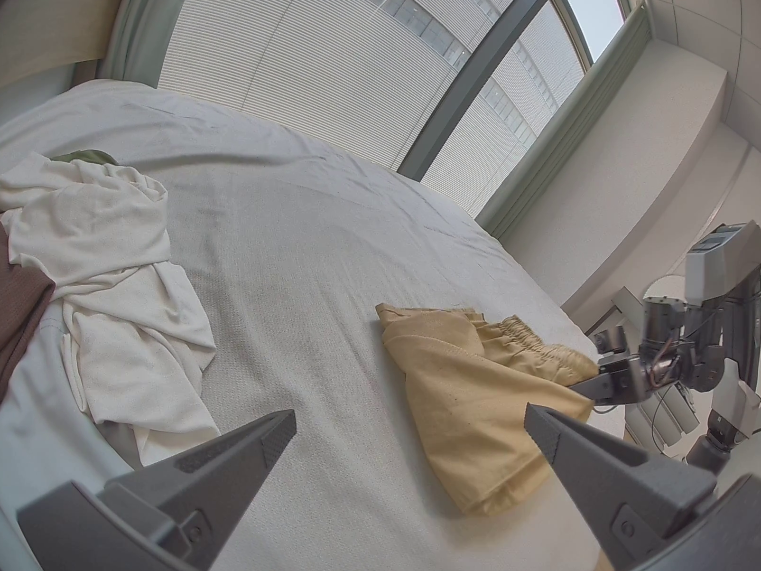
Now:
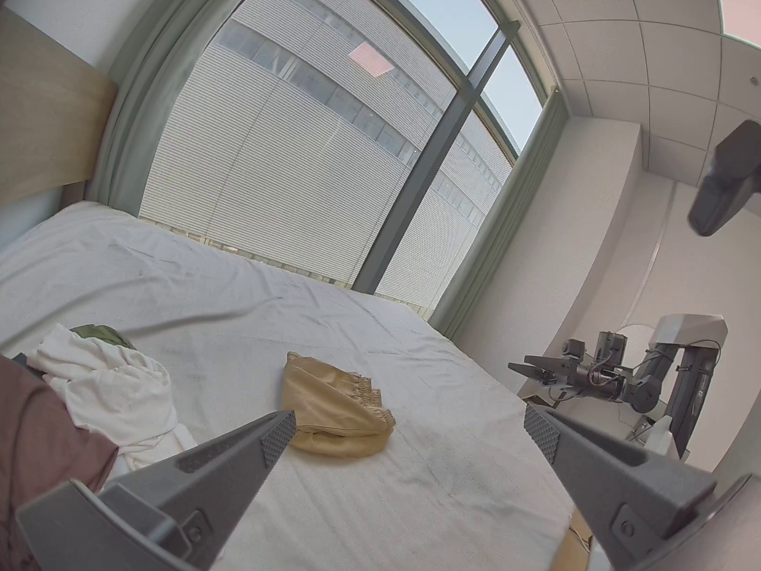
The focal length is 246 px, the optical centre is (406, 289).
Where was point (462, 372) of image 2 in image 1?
[515, 274]
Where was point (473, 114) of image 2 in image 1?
[548, 6]
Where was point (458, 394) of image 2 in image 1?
[516, 292]
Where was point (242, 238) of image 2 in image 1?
[276, 107]
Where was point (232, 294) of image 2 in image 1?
[265, 146]
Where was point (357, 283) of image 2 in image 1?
[402, 169]
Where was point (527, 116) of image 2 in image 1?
[608, 25]
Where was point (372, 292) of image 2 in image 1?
[417, 181]
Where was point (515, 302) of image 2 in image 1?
[567, 218]
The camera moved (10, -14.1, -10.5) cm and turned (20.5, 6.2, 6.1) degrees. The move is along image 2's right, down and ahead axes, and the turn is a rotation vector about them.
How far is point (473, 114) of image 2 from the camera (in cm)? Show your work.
Match in image 1: (548, 6)
Lens distortion: too large to triangulate
Depth by eye ≈ 161.5 cm
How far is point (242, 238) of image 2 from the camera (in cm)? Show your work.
Match in image 1: (276, 107)
Lens distortion: too large to triangulate
Depth by eye ≈ 111.9 cm
